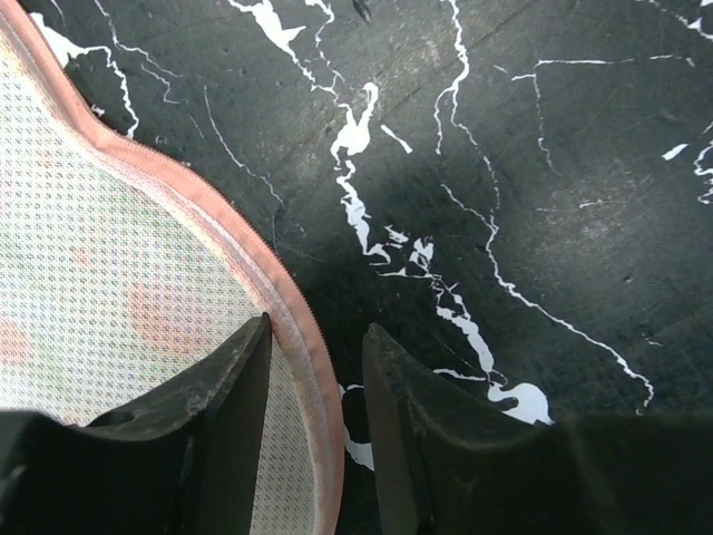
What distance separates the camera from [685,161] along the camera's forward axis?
0.441 ft

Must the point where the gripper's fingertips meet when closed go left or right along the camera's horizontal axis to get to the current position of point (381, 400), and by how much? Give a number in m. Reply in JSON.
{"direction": "right", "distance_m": 0.018}

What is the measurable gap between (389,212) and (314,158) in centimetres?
2.7

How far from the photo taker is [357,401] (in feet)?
0.516

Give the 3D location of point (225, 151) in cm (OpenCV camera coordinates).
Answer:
(-4.0, -3.5, 14.4)

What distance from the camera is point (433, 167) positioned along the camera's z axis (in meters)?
0.140

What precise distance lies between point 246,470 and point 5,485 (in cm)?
8.2

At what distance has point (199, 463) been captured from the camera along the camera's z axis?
69mm

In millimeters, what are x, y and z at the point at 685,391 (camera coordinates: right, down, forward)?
(97, 37, 148)

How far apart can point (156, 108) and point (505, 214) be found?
10.9 centimetres

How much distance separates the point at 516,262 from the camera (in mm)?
144

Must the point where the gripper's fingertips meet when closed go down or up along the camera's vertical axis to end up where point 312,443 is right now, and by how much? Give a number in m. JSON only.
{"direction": "down", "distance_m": 0.036}

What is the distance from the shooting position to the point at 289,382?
0.153 m

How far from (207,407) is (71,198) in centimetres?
10.1

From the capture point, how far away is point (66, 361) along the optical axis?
0.498 ft

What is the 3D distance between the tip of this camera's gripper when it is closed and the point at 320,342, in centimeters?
0.6

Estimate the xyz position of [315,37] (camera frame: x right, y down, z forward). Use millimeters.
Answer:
(-12, -65, 135)

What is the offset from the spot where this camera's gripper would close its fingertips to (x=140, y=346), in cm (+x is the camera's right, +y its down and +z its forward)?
(-5.7, 0.5, 0.2)

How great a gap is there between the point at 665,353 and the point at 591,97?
3.03 inches

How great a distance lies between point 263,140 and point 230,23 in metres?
0.034

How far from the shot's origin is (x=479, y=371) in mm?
152

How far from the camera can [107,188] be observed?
0.143 m
